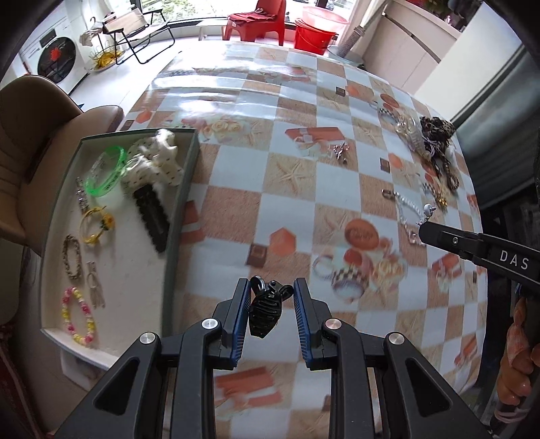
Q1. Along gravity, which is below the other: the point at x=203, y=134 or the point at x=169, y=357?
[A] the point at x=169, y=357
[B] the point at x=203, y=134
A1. [B] the point at x=203, y=134

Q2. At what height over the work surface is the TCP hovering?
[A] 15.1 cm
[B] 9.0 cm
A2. [B] 9.0 cm

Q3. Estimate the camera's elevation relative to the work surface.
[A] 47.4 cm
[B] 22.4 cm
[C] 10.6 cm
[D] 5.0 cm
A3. [B] 22.4 cm

